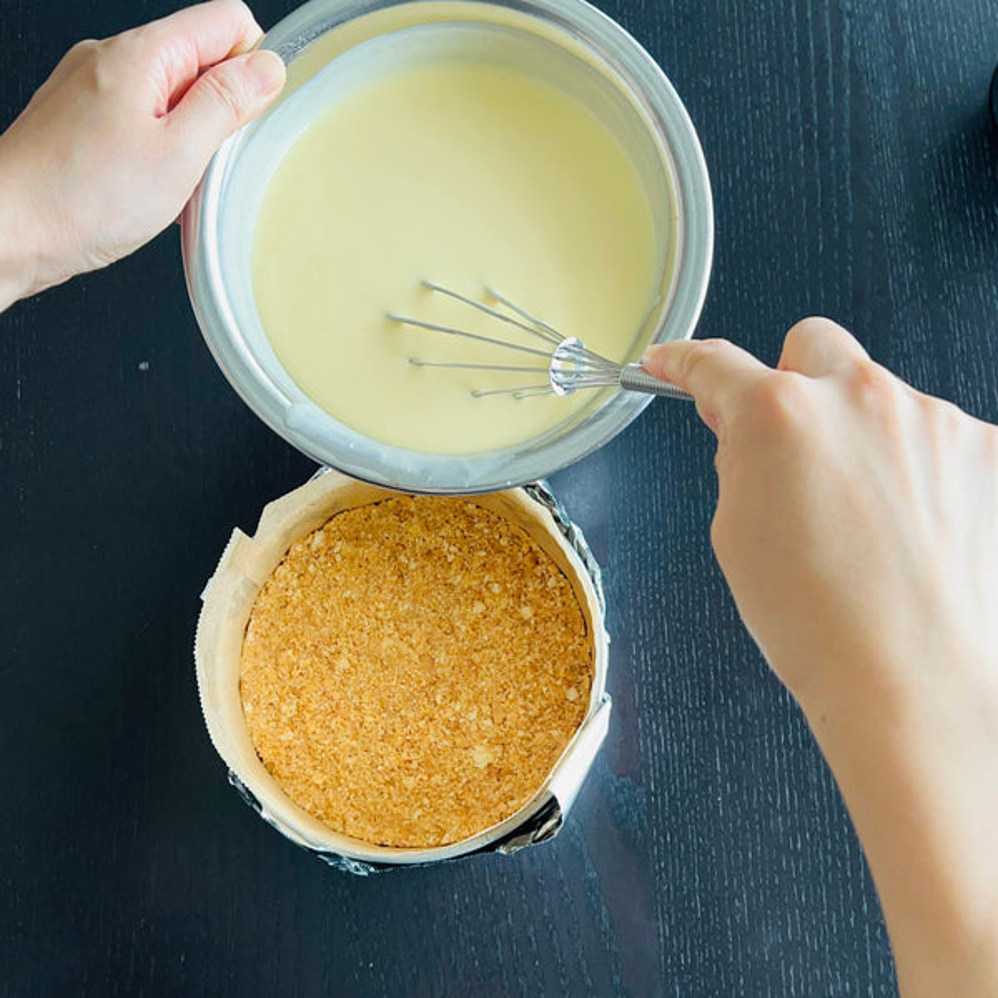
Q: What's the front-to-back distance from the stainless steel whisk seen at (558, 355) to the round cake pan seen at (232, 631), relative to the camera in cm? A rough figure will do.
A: It's 9 centimeters deeper.
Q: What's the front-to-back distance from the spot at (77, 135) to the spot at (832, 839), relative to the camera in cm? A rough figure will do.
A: It's 11 centimeters deeper.
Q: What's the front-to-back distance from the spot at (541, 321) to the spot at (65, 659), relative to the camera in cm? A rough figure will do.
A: It's 10 centimeters deeper.
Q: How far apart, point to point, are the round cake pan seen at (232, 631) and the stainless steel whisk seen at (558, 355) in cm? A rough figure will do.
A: That's roughly 19 centimeters.
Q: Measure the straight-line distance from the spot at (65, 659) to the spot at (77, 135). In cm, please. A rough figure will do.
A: 24 centimeters or so.
